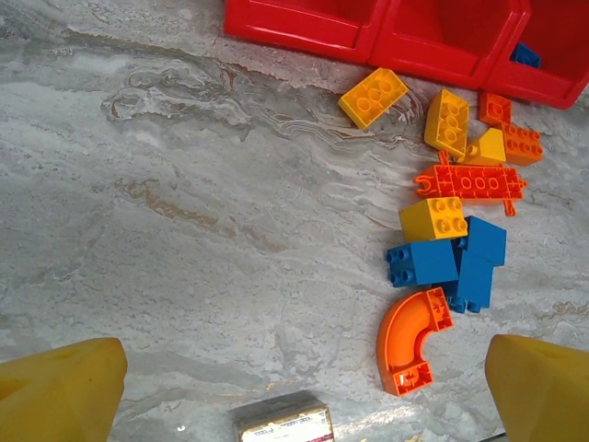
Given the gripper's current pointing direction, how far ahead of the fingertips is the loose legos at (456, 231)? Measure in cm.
Roughly 17.8 cm.

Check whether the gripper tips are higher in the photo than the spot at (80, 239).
No.

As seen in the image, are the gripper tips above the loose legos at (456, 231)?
No.

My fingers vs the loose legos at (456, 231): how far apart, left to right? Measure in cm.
Right 11.7 cm.

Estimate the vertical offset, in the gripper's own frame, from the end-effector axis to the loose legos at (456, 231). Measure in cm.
Down 5.4 cm.

